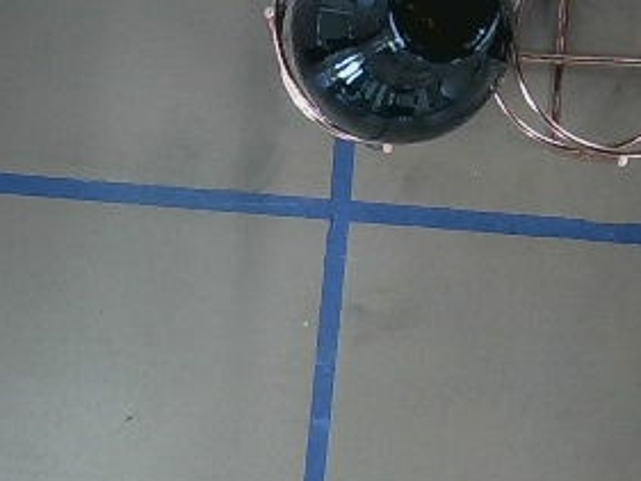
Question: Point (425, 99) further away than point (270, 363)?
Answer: Nope.

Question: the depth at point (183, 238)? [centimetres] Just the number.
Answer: 50.4

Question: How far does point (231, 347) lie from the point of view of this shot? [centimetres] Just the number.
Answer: 51.0

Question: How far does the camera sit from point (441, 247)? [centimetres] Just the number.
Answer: 50.4

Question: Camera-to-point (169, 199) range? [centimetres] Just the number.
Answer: 50.2

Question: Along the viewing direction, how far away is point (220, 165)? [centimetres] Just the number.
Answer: 50.0

